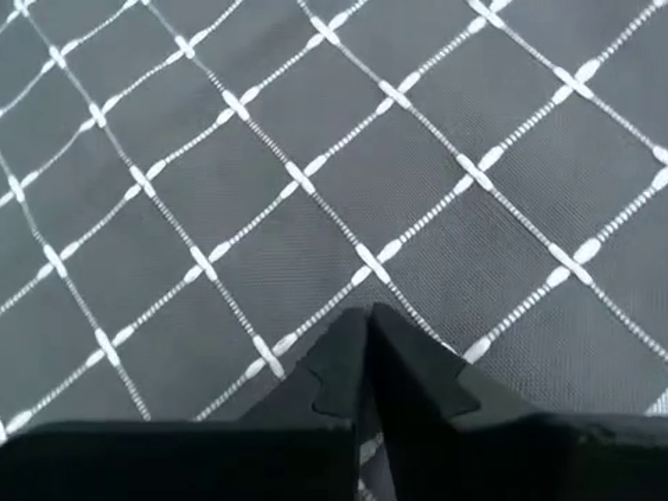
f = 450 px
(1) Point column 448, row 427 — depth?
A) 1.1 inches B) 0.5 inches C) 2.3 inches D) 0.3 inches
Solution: C) 2.3 inches
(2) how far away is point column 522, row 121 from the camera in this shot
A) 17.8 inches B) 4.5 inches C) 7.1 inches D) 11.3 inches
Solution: B) 4.5 inches
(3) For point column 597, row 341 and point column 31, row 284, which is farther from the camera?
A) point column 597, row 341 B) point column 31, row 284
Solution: B) point column 31, row 284
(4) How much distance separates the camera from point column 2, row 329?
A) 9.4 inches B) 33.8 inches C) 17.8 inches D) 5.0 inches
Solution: D) 5.0 inches
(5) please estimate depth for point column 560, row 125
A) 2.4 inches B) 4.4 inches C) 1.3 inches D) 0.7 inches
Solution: B) 4.4 inches
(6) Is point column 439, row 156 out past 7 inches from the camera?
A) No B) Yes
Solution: A) No
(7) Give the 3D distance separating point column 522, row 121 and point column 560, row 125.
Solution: 0.4 inches.
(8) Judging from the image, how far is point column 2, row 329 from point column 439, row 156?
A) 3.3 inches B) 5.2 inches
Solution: B) 5.2 inches
